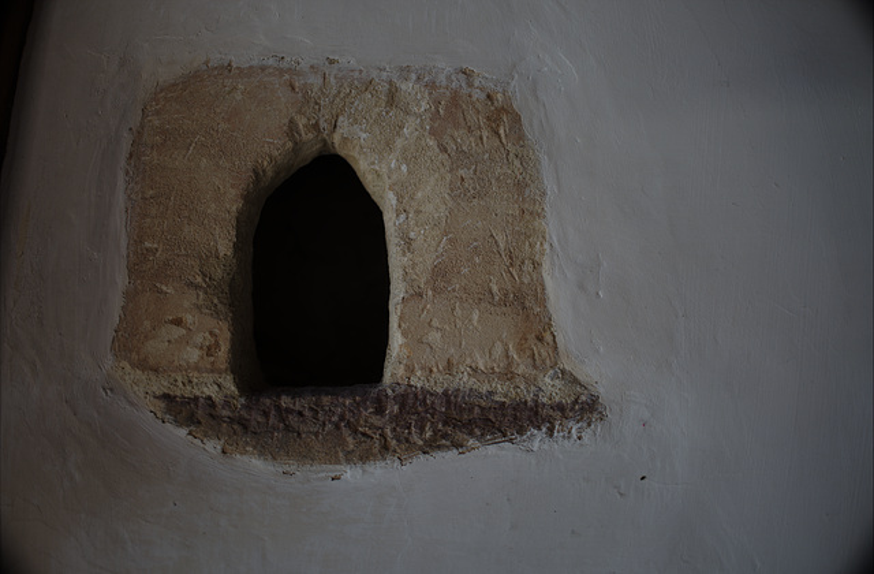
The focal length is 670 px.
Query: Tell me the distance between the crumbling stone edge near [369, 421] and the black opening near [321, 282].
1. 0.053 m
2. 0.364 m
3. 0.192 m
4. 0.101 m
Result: 2. 0.364 m
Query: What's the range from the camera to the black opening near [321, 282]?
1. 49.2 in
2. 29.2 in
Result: 1. 49.2 in
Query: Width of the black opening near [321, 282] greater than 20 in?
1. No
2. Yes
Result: 1. No
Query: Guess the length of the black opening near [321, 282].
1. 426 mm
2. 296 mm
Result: 1. 426 mm
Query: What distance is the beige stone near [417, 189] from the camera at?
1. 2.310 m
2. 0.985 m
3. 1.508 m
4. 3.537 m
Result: 2. 0.985 m
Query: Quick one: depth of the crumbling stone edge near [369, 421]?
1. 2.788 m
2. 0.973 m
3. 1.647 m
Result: 2. 0.973 m
